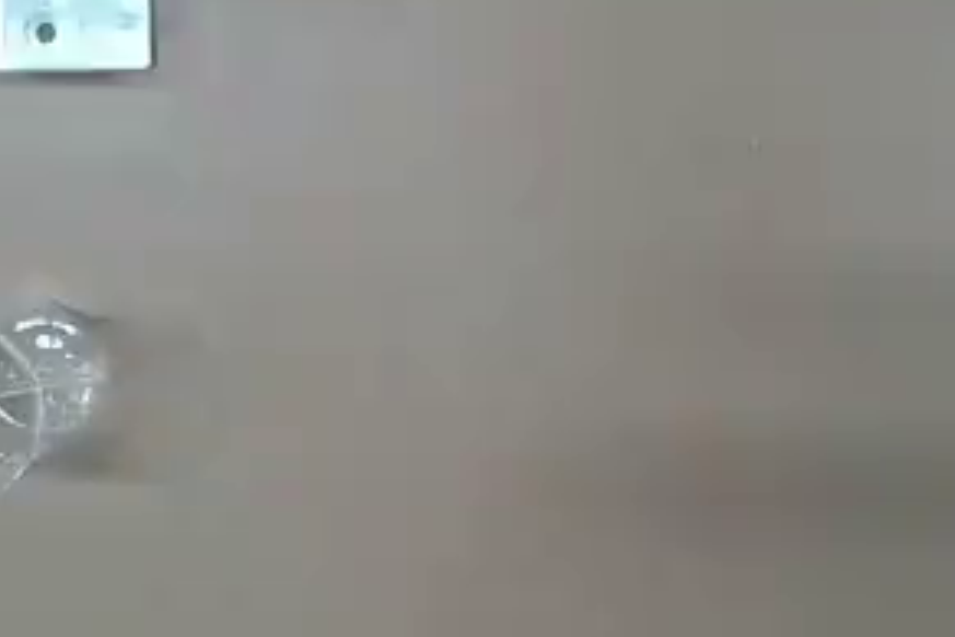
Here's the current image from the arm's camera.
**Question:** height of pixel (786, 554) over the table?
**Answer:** 0.0 cm

